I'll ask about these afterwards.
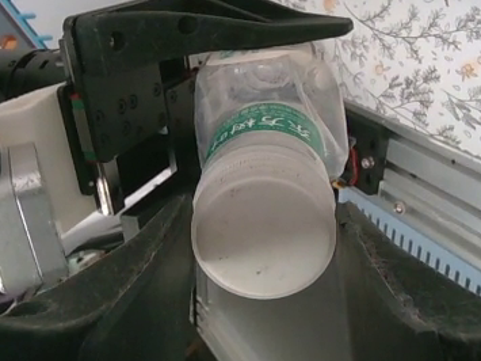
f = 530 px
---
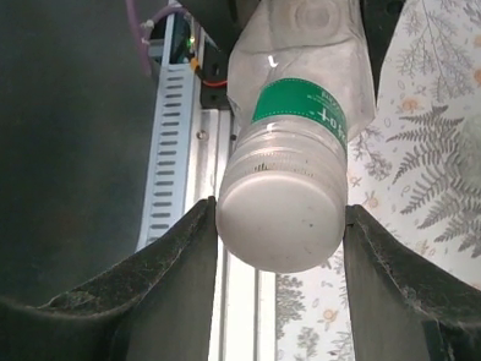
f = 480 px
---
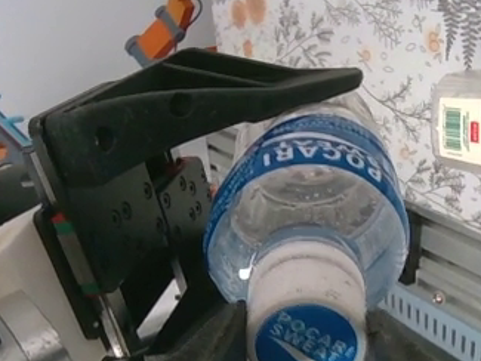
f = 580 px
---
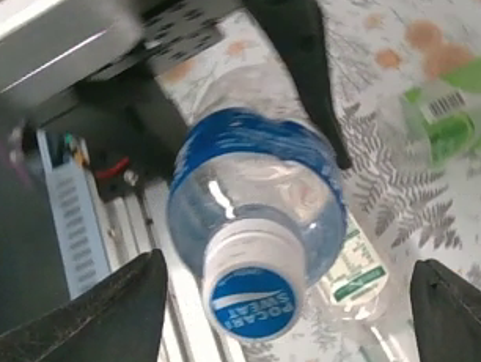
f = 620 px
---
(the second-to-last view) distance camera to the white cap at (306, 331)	0.13 m.
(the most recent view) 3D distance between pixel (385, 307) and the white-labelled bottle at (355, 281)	0.05 m.
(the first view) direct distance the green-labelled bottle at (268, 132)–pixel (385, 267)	0.07 m.
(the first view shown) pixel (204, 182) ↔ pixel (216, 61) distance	0.09 m.
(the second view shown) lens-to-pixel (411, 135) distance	0.45 m.
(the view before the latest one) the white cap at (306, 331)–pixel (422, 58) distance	0.36 m.
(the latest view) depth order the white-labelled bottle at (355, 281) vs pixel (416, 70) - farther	Pixel (416, 70).
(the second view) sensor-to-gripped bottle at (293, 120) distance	0.16 m.
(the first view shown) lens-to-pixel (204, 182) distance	0.15 m.
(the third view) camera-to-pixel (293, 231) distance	0.16 m.
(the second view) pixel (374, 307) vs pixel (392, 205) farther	Pixel (392, 205).
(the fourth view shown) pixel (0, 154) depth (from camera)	0.64 m.
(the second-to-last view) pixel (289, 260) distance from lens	0.14 m.
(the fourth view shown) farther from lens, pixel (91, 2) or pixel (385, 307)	Pixel (385, 307).
